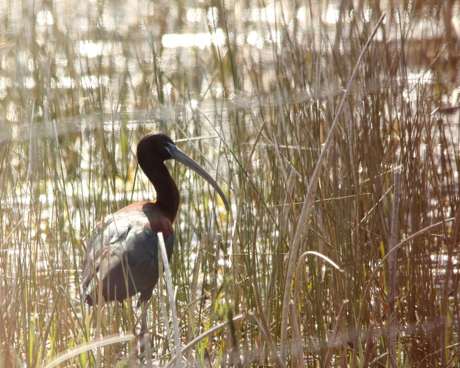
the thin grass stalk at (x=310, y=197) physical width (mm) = 9
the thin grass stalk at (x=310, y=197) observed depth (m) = 1.122
